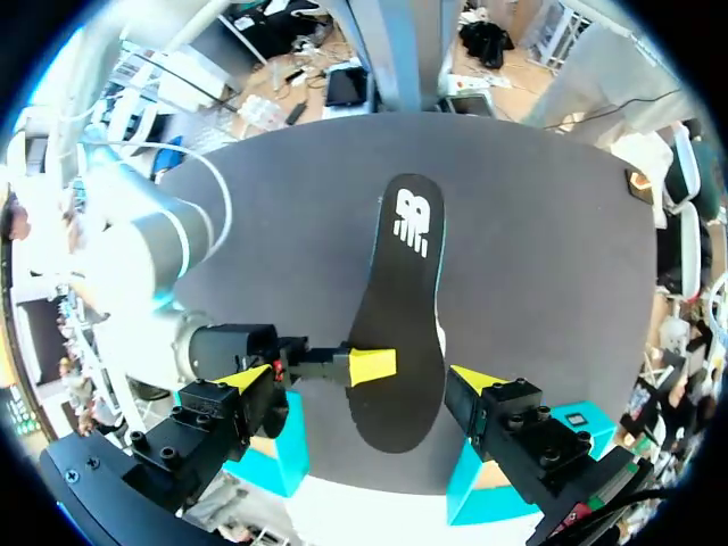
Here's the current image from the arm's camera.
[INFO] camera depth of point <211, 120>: 138.2 cm
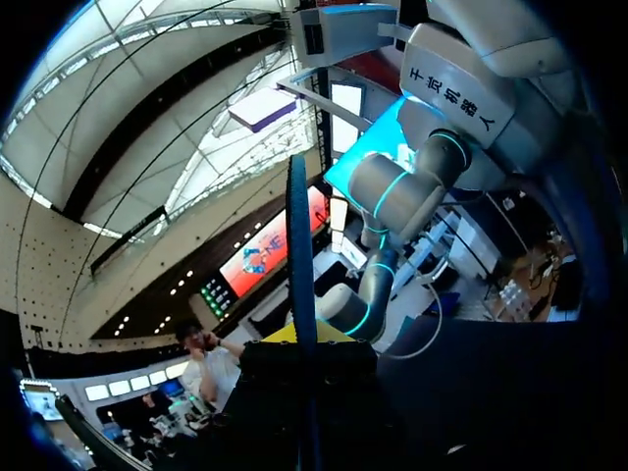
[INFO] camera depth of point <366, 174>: 37.3 cm
